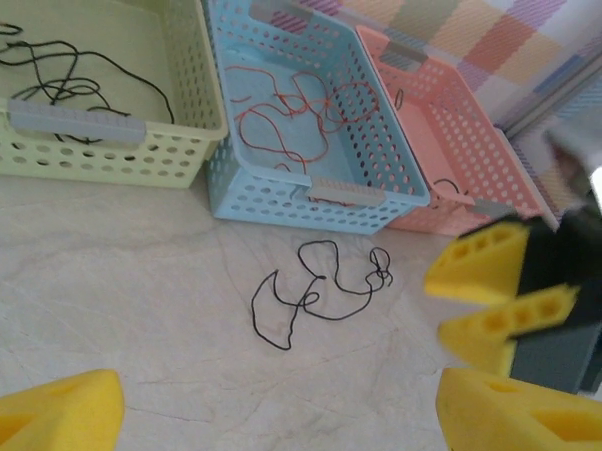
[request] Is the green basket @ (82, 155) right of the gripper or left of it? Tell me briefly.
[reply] Easy: left.
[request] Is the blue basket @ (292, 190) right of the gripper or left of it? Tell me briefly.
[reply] Easy: right.
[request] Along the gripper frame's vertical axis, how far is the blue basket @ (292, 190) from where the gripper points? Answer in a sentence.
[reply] It's 34 mm down.
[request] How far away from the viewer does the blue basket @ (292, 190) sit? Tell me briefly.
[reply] Somewhere near 329 mm.
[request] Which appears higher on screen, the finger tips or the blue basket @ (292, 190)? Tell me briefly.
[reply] The blue basket @ (292, 190) is higher in the camera image.
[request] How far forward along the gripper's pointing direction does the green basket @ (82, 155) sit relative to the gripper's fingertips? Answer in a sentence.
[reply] I'd say 218 mm.
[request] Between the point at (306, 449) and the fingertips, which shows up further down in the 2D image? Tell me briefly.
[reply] In the 2D image, the point at (306, 449) appears further down.
